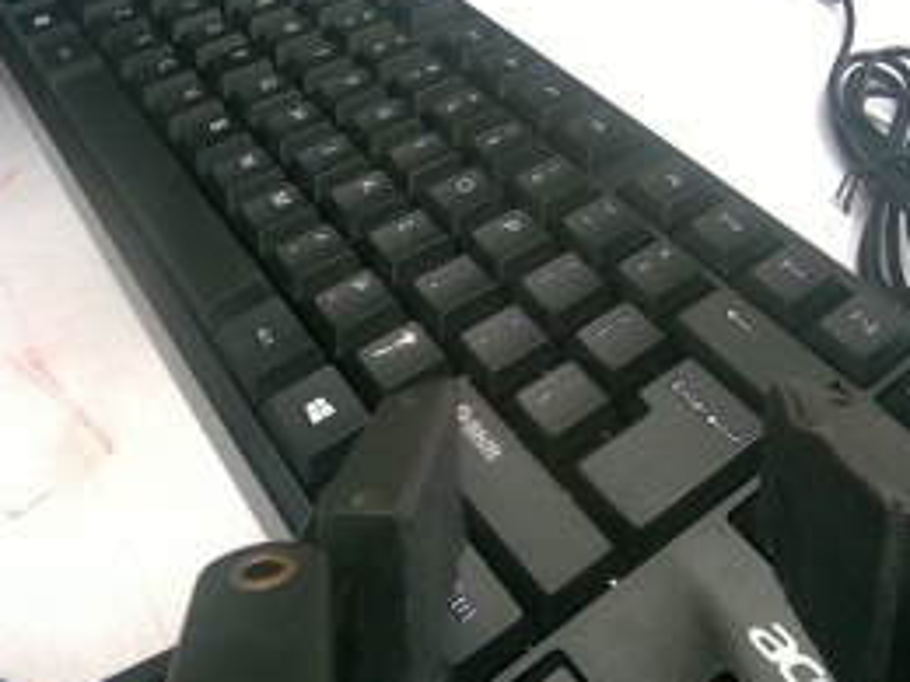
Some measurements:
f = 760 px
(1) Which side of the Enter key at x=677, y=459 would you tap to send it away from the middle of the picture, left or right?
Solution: left
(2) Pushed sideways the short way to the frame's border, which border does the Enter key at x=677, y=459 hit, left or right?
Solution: right
